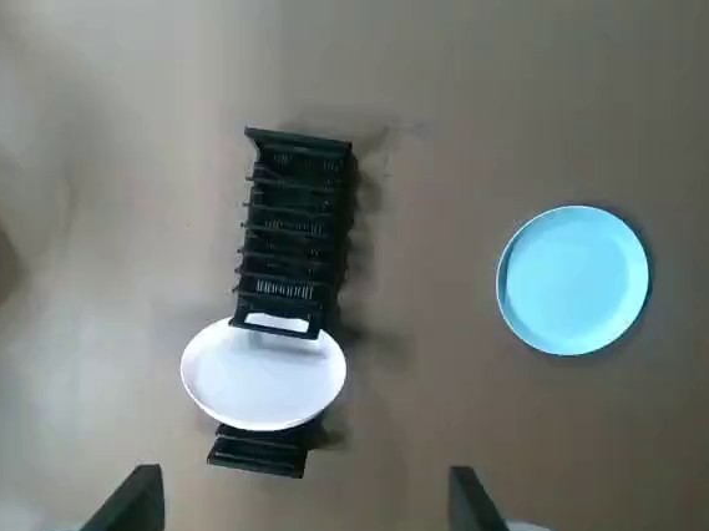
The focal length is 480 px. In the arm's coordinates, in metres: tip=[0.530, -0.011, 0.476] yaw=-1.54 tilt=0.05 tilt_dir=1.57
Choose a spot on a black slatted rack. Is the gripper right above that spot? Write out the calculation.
Black slatted rack: at (293, 252)
Where the gripper would land: (349, 301)
Offset right in the image ≈ -0.066 m
Offset up in the image ≈ 0.064 m
Image right, in the arm's axes = (cos(yaw), sin(yaw)) = (cos(-1.54), sin(-1.54)) = (0.031, -1.000)
Image up, in the arm's axes = (-sin(yaw), cos(yaw)) = (1.000, 0.031)
Move = offset right × image right + offset up × image up = -0.066 × (0.031, -1.000) + 0.064 × (1.000, 0.031) = (0.062, 0.068) m
New position = tip + move = (0.530, -0.011) + (0.062, 0.068) = (0.592, 0.057) m
Length of the move = √(0.062² + 0.068²) = 0.092 m
Lined up (within 0.02 m)? 0.092 ≥ 0.02, so no
